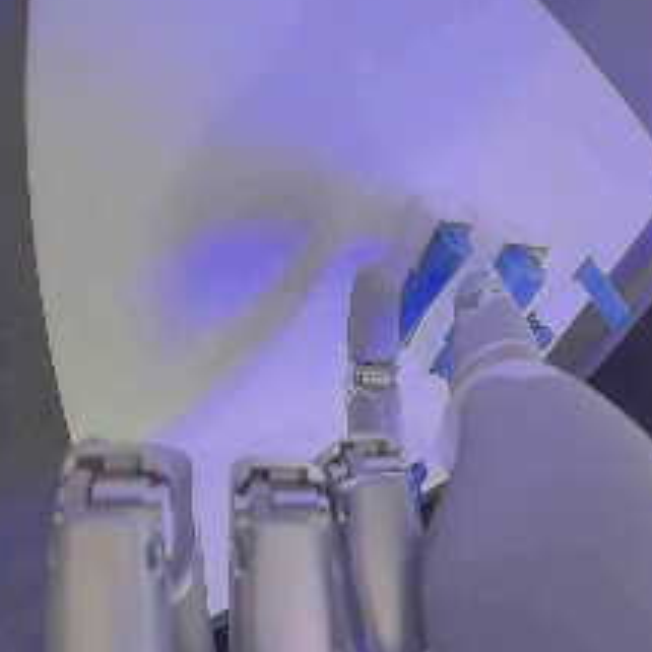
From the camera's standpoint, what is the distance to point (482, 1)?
9.8 centimetres

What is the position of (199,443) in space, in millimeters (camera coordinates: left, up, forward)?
(52, -36, 164)

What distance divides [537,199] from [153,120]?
0.161m

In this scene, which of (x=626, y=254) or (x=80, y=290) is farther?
(x=626, y=254)

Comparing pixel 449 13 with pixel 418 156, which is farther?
pixel 418 156

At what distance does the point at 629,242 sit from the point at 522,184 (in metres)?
0.202

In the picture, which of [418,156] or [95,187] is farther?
[418,156]

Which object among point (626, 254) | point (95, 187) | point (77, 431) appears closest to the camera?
point (95, 187)

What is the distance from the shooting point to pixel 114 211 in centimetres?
9.1

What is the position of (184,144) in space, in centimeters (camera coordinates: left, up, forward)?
(3.3, 3.3, 9.1)

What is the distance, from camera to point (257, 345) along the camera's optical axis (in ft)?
0.482

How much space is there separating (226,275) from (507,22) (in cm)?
10.1

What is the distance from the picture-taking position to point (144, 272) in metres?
0.106

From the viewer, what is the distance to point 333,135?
109 mm

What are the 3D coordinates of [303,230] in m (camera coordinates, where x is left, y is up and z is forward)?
(0.007, 0.023, 0.125)

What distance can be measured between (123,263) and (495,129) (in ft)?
0.394

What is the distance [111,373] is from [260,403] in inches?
2.58

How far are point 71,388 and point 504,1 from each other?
0.495 ft

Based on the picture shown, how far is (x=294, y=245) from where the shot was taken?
127mm

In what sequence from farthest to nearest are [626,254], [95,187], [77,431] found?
[626,254] → [77,431] → [95,187]

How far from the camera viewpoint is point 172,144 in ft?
0.294

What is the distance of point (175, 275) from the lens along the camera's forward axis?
11.2 cm

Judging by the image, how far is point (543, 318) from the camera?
28.0 cm
